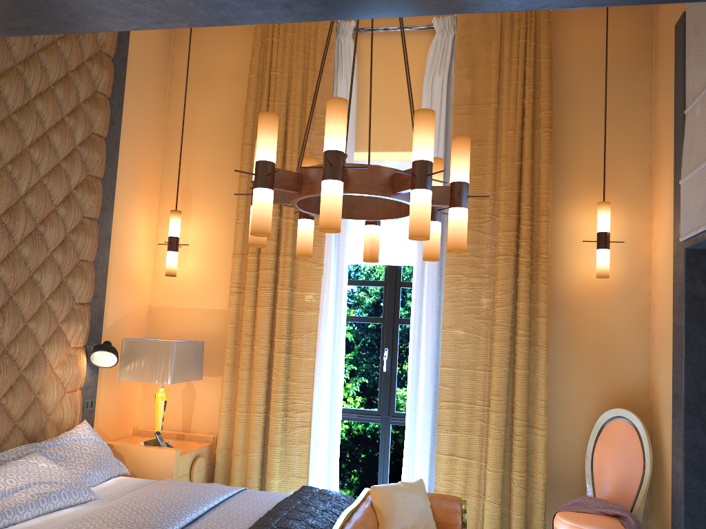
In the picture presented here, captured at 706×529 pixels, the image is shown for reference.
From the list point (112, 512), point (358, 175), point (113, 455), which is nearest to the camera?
point (358, 175)

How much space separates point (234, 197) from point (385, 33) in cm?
182

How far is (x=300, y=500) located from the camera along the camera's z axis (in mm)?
3446

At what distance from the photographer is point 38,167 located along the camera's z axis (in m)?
3.68

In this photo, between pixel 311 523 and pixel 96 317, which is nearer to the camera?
pixel 311 523

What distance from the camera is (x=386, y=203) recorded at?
313 centimetres

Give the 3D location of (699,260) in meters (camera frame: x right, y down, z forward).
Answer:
(2.02, -0.10, 3.57)

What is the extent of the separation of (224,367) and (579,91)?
3.42 m

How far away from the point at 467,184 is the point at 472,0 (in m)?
1.81

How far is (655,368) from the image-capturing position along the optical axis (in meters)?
4.22

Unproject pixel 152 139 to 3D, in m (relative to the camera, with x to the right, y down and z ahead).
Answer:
(-1.66, -1.15, 5.08)

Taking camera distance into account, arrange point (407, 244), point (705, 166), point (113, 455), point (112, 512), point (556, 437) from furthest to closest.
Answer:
point (407, 244) > point (556, 437) > point (113, 455) > point (705, 166) > point (112, 512)

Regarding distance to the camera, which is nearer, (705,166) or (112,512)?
(112,512)

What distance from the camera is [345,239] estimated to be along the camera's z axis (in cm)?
474

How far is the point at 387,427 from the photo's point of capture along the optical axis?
4.89 meters

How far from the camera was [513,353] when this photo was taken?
14.3 ft

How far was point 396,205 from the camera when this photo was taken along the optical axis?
10.1 ft

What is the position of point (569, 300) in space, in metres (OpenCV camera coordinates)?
(1.58, 0.17, 4.46)

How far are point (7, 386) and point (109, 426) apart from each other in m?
1.26

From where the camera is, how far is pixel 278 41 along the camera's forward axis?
4931 millimetres

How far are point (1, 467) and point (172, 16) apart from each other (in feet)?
9.87

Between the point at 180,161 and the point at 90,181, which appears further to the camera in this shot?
the point at 180,161

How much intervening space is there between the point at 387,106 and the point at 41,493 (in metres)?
3.57
